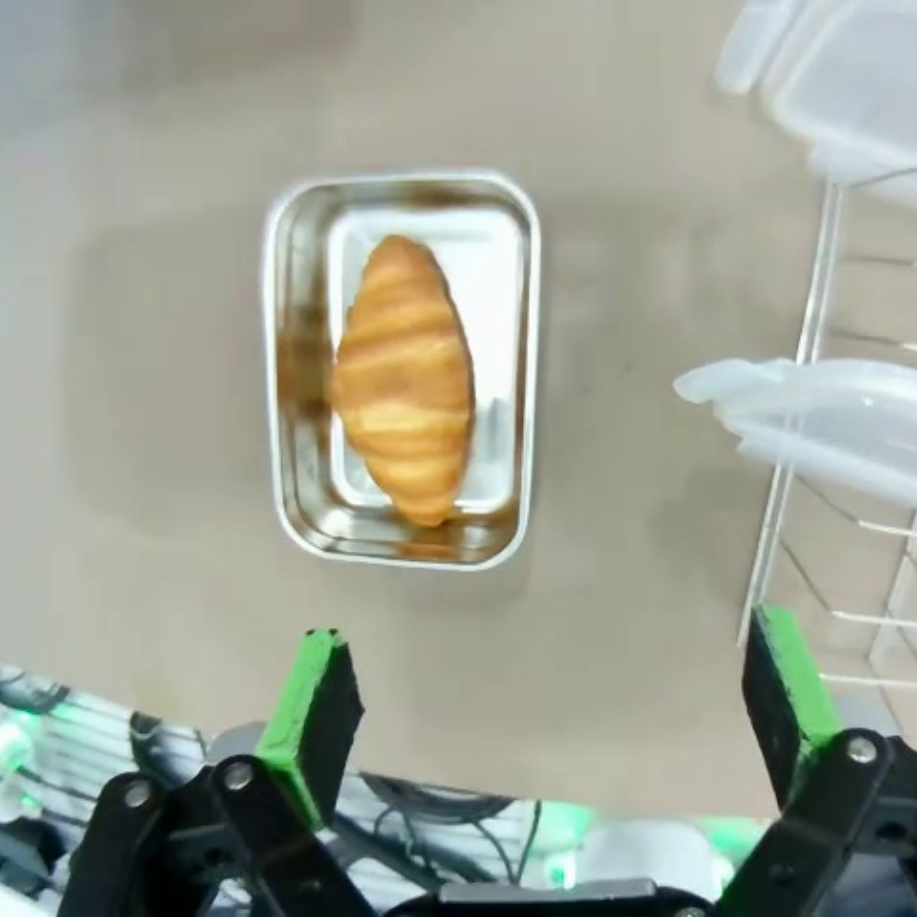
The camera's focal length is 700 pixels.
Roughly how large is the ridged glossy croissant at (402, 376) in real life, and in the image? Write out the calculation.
Actual size: about 14.0 cm
Edges: (402, 237), (402, 514)
Size in pixels = 514 - 237 = 277 px
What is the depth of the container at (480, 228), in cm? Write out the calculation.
Actual size: about 19.5 cm
Edges: (402, 174), (402, 562)
Size in pixels = 562 - 174 = 388 px
Distance from the camera = focal length * actual size / size in pixels = 700 * 19.5 / 388 = 35.2 cm
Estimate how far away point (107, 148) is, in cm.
33.8
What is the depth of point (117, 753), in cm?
65.1
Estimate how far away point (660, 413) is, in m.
0.36
